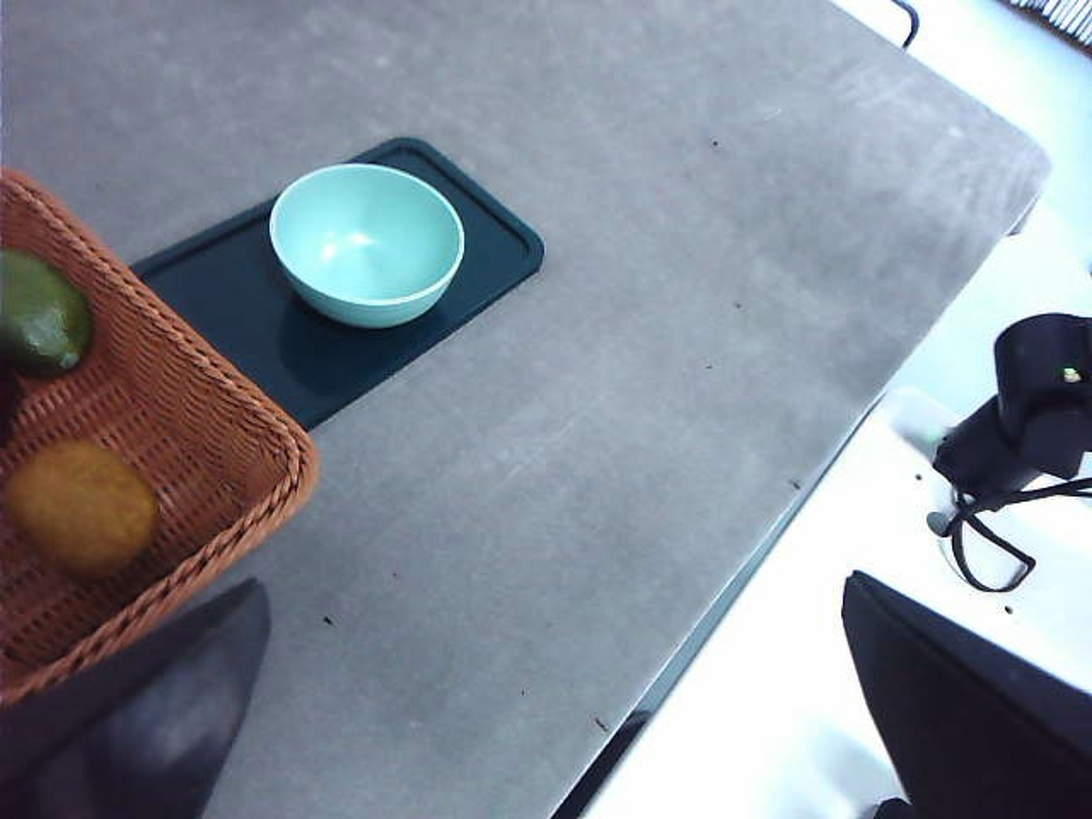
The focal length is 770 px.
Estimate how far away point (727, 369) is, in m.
0.585
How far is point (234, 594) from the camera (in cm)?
11.4
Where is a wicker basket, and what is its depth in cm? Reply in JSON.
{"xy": [229, 464], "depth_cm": 43.1}
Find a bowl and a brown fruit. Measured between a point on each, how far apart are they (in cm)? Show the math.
Bowl: at (365, 238), depth ~ 55.6 cm
Brown fruit: at (81, 504), depth ~ 36.8 cm
Offset in the image plane ~ 19.0 cm
Depth offset = 55.6 - 36.8 = 18.8 cm
Straight-line distance = sqrt(offset in the image plane**2 + depth offset**2) = sqrt(19.0**2 + 18.8**2) = 26.7 cm
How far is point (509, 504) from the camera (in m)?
0.481
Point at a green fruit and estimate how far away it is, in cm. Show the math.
Position in the image: (43, 311)
Edges: (46, 263), (46, 376)
Size in pixels = 376 - 263 = 113 px
Actual size ~ 6.2 cm
Distance = focal length * actual size / size in pixels = 770 * 6.2 / 113 = 42.2 cm
